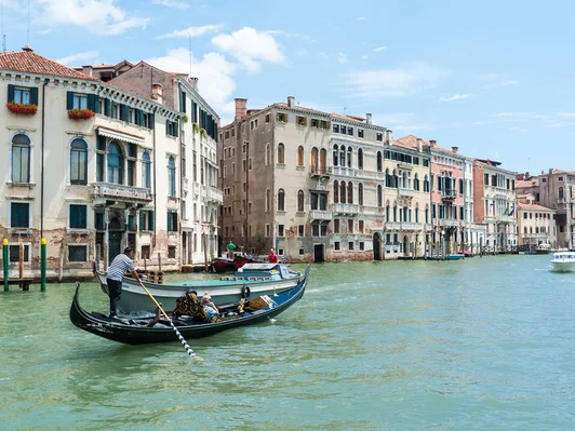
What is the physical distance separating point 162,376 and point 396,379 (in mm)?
2873

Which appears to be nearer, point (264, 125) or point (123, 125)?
point (123, 125)

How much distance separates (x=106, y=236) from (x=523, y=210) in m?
50.5

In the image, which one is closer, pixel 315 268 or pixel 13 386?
pixel 13 386

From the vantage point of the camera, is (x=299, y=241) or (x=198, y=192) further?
(x=299, y=241)

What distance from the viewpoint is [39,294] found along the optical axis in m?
16.9

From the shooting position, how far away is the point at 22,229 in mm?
20140

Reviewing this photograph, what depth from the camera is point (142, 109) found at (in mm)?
23770

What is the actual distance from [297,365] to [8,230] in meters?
14.9

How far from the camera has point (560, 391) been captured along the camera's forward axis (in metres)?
7.08

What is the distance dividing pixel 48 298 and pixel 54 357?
7.61m

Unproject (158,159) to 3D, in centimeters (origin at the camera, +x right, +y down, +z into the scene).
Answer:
(-512, -223, 2460)

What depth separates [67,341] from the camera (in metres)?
9.80

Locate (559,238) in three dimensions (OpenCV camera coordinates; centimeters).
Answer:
(2942, 246, 6696)

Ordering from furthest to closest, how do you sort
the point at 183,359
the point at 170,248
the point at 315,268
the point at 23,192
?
the point at 315,268 → the point at 170,248 → the point at 23,192 → the point at 183,359

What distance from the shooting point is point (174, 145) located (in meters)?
25.8

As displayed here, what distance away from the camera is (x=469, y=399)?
22.2 ft

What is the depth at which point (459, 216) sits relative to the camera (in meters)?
50.6

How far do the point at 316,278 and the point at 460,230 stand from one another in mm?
29413

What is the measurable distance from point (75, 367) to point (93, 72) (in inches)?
874

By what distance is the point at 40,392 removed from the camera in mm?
6975

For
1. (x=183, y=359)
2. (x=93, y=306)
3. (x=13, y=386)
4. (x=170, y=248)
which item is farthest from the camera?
(x=170, y=248)

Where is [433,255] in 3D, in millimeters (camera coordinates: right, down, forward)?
(10635, 2904, 44963)
